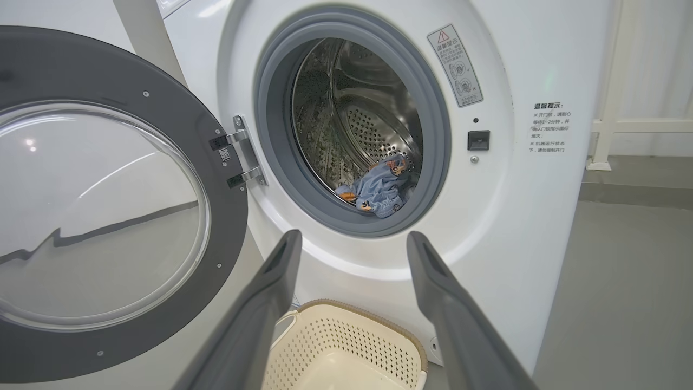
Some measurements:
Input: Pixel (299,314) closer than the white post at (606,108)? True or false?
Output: true
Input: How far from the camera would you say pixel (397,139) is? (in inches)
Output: 25.8 inches or so.
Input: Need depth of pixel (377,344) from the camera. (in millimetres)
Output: Maybe 461 millimetres.
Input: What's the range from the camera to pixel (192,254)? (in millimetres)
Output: That's 457 millimetres.
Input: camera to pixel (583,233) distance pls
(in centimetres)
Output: Looks like 70.4 centimetres.
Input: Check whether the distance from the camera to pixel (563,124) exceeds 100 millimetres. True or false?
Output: true
